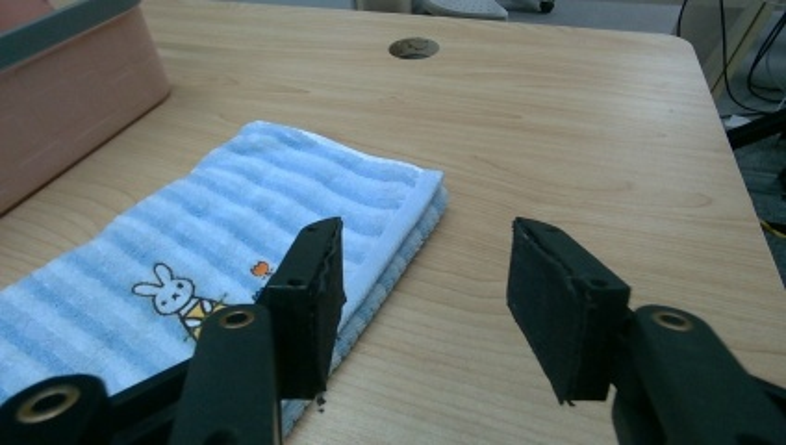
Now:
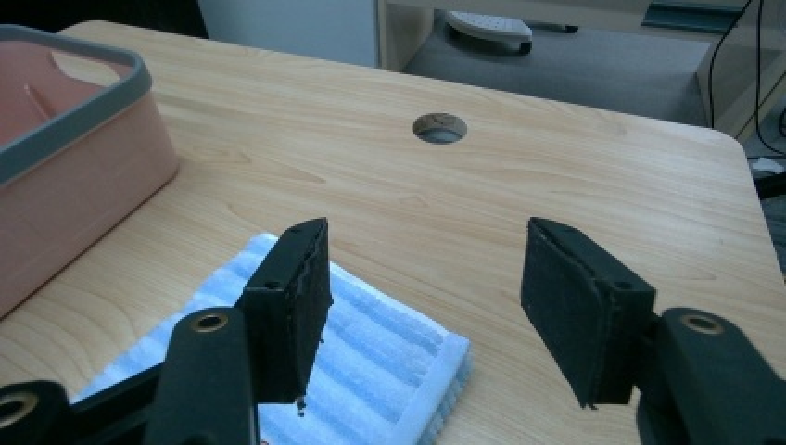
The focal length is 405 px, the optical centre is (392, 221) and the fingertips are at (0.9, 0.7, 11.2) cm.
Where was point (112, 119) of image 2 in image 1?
[106, 23]
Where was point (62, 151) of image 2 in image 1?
[62, 45]
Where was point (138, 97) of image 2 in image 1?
[129, 6]
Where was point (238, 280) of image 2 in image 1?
[232, 155]
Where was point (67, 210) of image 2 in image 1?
[70, 108]
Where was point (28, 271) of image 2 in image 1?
[37, 163]
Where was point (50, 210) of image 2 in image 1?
[55, 104]
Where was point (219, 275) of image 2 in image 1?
[214, 153]
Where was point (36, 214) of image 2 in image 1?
[41, 105]
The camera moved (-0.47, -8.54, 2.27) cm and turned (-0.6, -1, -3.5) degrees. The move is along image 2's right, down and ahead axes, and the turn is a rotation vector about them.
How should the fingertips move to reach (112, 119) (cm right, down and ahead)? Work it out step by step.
Match in image 1: (106, 23)
Lens distortion: small
Corrected for the turn = (106, 23) rotated by (0.6, 1, 3.5) degrees = (128, 3)
Parallax in y = 3 - 119 = -116 px
Pixels from centre = 3 - 221 = -218 px
Depth = (focal length * move down - pixels from centre * move ahead) / parallax = (405 * (-8.54) - (-218) * 2.27) / (-116) = (-3458.7 - (-494.86)) / (-116) = -2963.84 / (-116) = 25.6 cm
Right of the camera ~ -18.0 cm
Down from the camera ~ -6.5 cm
Offset = (right, down, depth) - fingertips = (-18.0, -6.5, 25.6) - (0.9, 0.7, 11.2) = (-18.9, -7.2, 14.4) cm
Would the fingertips close on that exact spot? no
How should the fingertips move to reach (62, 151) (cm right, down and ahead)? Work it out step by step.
Match in image 1: (62, 45)
Lens distortion: small
Corrected for the turn = (62, 45) rotated by (0.6, 1, 3.5) degrees = (83, 23)
Parallax in y = 23 - 151 = -128 px
Pixels from centre = 23 - 221 = -198 px
Depth = (focal length * move down - pixels from centre * move ahead) / parallax = (405 * (-8.54) - (-198) * 2.27) / (-128) = (-3458.7 - (-449.46)) / (-128) = -3009.24 / (-128) = 23.5 cm
Right of the camera ~ -19.4 cm
Down from the camera ~ -4.2 cm
Offset = (right, down, depth) - fingertips = (-19.4, -4.2, 23.5) - (0.9, 0.7, 11.2) = (-20.3, -4.9, 12.3) cm
Would the fingertips close on that exact spot? no
